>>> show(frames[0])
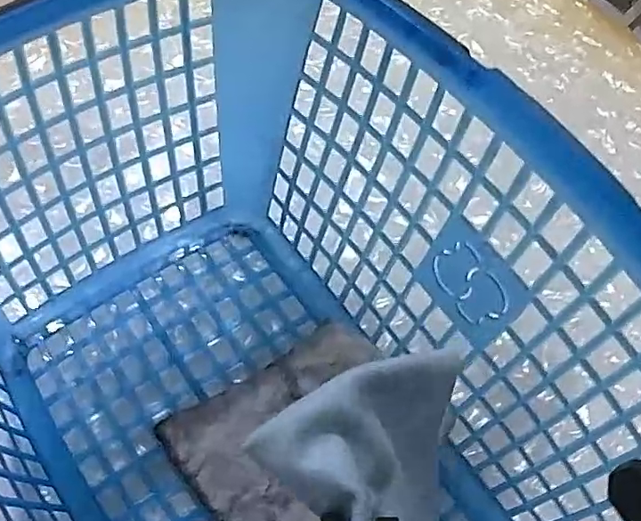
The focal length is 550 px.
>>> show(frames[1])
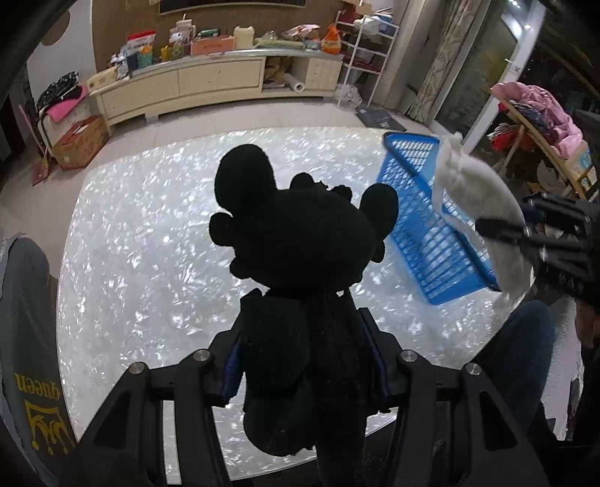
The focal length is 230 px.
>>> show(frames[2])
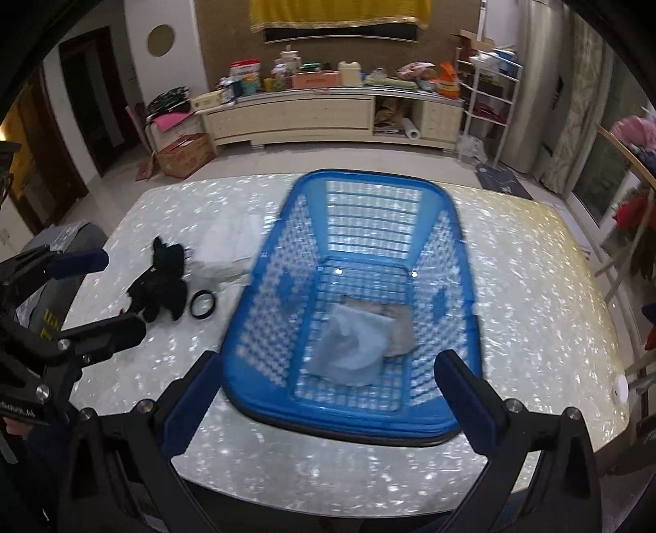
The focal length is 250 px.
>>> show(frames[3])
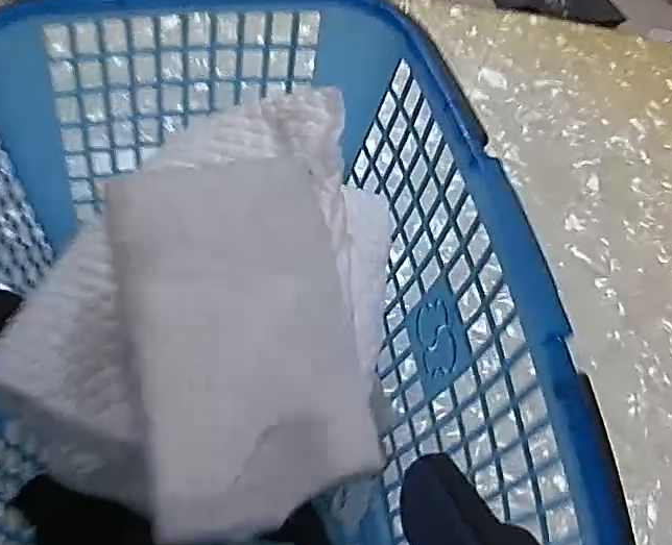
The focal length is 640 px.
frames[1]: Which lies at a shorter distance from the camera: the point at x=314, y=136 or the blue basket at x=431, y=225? The blue basket at x=431, y=225.
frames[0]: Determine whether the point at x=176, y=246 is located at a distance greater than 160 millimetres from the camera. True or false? True.
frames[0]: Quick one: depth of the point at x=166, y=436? 192 millimetres.
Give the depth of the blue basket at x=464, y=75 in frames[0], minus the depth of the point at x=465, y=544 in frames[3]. 50 millimetres.
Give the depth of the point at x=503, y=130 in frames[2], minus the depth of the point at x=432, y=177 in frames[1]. 803 millimetres.
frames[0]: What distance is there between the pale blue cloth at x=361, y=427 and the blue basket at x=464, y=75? 98 millimetres.
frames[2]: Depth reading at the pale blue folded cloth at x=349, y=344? 265 millimetres.
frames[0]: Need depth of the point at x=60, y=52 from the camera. 147 millimetres.
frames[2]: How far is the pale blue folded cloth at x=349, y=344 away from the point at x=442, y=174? 1423 millimetres.
